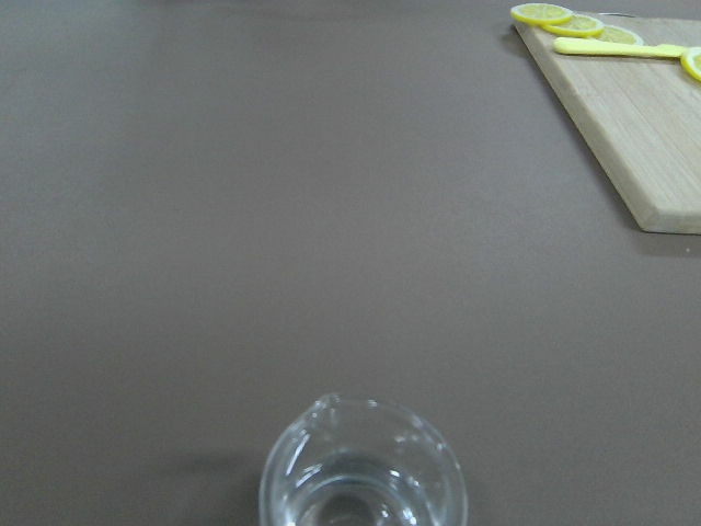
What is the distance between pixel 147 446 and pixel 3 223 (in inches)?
6.23

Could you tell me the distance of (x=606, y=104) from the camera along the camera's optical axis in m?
0.38

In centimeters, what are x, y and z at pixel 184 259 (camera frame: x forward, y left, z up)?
(25.7, 8.5, 0.1)

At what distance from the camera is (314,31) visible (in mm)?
475

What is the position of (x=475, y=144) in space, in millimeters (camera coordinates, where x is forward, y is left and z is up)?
(357, -87, 83)

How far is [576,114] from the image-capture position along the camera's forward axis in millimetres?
382

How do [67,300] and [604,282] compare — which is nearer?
[67,300]

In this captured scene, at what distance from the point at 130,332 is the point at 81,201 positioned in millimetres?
102

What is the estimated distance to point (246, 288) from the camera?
246mm

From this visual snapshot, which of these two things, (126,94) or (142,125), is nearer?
(142,125)

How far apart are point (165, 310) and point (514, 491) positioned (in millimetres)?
165

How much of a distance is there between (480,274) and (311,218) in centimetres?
9.8

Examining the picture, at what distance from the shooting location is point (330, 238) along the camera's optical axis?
0.907 feet

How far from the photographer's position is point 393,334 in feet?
0.77

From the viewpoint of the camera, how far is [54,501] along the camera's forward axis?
172 millimetres

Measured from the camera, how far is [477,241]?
0.28 m

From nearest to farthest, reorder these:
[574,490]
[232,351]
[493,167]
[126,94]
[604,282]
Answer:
[574,490] → [232,351] → [604,282] → [493,167] → [126,94]

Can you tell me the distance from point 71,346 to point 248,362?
7.5cm

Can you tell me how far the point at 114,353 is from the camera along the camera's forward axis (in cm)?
21.5

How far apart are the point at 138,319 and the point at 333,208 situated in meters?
0.12

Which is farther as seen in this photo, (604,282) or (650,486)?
(604,282)

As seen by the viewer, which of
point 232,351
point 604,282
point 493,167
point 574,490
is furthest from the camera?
point 493,167

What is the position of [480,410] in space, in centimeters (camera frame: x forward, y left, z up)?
(21.0, -5.3, -6.2)
